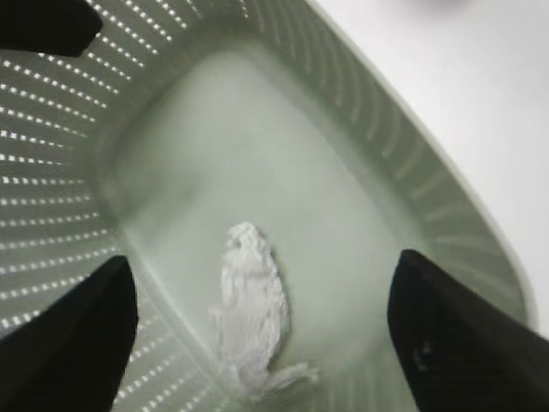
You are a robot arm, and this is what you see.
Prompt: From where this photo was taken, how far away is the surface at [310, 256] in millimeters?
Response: Looks like 265 mm.

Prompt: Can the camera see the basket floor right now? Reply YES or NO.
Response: YES.

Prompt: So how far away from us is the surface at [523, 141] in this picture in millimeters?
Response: The camera is 239 mm from the surface at [523, 141].

